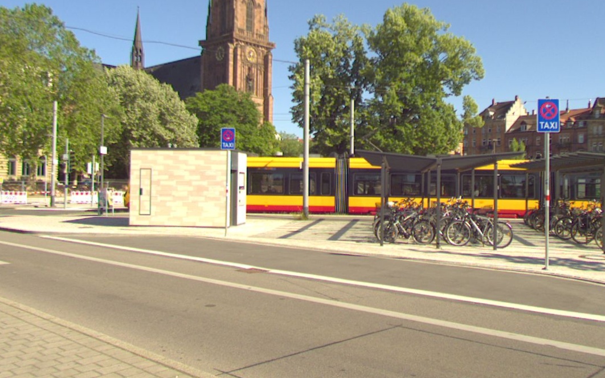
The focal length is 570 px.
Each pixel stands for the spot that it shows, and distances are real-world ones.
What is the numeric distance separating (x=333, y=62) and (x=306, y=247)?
173 feet

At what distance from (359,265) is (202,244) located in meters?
5.88

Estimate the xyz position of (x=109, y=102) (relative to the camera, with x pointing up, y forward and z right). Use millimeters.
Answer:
(9596, 65939, -21979)

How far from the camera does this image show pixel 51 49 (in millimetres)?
65990

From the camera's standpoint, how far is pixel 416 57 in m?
56.0

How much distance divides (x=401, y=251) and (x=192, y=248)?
5351 millimetres

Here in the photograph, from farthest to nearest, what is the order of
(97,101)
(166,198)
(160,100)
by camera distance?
(160,100), (97,101), (166,198)

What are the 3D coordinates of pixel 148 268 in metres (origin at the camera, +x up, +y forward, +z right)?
(-1.48, 11.21, -2.95)

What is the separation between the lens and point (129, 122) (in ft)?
227

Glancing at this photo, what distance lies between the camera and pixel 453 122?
59008 mm

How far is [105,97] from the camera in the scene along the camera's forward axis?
213 ft

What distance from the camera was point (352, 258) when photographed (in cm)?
1265

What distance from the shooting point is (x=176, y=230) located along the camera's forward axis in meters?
20.9

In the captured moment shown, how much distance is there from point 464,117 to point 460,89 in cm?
502

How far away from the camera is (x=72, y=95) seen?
218 feet

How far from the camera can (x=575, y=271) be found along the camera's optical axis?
1064 centimetres

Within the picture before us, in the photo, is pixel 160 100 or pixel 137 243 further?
pixel 160 100

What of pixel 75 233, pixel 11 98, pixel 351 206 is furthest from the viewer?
pixel 11 98

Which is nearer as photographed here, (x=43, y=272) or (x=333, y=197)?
(x=43, y=272)

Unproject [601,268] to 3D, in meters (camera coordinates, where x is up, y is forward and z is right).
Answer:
(-1.60, 11.40, 6.14)

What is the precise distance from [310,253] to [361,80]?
5447cm

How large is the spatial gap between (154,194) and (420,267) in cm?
1267

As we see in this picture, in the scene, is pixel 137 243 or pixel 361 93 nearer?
pixel 137 243
